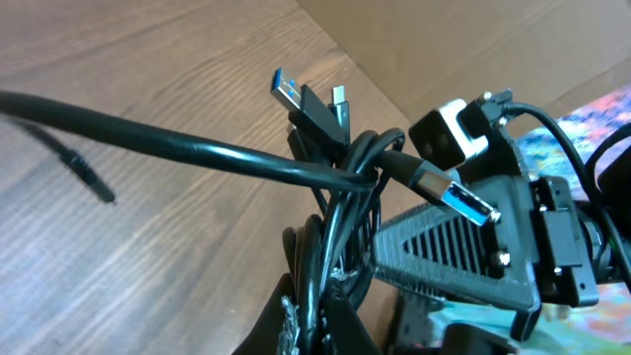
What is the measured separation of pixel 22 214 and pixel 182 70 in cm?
27.5

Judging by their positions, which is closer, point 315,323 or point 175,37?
point 315,323

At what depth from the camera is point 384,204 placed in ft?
2.020

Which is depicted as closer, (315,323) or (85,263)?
(315,323)

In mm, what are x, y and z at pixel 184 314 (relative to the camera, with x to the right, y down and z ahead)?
(-143, 148, 347)

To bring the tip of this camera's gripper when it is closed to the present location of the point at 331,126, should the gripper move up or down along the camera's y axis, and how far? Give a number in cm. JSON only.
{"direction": "up", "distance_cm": 5.4}

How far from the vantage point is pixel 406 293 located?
52.8cm

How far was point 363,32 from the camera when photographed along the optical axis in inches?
28.82

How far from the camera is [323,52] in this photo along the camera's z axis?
0.722m

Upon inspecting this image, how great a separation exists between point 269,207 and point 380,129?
0.365m

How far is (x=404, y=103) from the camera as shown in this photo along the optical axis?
2.624 ft

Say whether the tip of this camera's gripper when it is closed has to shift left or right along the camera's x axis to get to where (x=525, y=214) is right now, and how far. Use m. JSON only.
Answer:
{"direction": "right", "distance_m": 0.106}

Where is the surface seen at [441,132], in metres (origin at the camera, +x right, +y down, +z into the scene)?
(0.082, -0.030, 0.211)

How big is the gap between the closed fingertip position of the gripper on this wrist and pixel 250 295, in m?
0.332

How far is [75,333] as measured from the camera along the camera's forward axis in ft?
0.947

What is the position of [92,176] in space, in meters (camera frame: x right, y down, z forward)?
(-0.247, -0.002, 0.350)

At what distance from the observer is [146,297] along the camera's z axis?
332mm

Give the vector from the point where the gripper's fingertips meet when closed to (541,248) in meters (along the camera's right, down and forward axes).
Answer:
(0.113, 0.001, 0.062)

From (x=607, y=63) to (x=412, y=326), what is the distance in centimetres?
59.8

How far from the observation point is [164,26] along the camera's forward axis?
0.492m

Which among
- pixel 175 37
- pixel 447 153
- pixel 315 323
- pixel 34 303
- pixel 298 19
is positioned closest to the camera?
pixel 315 323

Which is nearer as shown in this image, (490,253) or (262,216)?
(490,253)

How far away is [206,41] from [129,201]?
0.306 meters

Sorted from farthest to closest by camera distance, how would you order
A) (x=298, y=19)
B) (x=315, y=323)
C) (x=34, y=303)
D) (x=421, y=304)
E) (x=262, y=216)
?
1. (x=298, y=19)
2. (x=421, y=304)
3. (x=262, y=216)
4. (x=34, y=303)
5. (x=315, y=323)

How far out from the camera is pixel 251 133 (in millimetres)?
505

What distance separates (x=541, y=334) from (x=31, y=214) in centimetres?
146.3

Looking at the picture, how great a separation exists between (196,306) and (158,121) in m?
0.239
